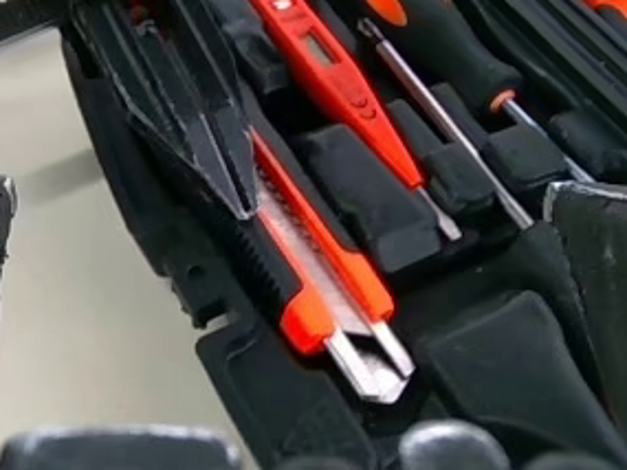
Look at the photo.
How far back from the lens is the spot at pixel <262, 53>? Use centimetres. Its depth is about 27.8 cm.
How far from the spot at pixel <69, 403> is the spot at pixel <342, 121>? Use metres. 0.112 m or so.
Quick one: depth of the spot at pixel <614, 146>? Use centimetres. Somewhere near 25.4 cm.
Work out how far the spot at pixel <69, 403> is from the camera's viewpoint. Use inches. Its depth is about 9.1 in.
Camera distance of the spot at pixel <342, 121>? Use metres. Approximately 0.261 m.
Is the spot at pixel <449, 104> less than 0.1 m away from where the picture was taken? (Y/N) N
